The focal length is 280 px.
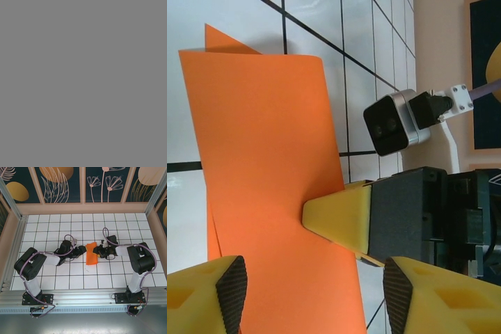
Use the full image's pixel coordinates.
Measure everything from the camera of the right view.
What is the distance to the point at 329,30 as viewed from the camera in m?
0.246

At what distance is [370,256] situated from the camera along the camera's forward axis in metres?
0.137

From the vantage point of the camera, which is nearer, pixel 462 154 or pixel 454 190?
pixel 454 190

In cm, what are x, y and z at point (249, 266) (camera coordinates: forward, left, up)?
(13.8, 4.4, -5.2)

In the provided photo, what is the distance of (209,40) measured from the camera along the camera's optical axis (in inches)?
5.13

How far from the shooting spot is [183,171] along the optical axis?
0.117 metres

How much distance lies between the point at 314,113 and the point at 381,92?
0.246 meters

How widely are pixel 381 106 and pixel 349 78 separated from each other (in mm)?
90

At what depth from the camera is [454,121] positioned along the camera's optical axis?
0.626 meters

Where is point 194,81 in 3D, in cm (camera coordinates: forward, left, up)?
(12.1, 6.4, 4.0)

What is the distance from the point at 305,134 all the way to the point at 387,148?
8.3cm

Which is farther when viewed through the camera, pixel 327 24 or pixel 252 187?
pixel 327 24

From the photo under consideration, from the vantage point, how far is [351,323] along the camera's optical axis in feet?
0.566

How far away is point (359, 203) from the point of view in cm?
14.2

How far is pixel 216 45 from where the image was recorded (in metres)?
0.134

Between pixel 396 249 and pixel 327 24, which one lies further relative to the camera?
pixel 327 24

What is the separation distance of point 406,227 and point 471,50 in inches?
23.74
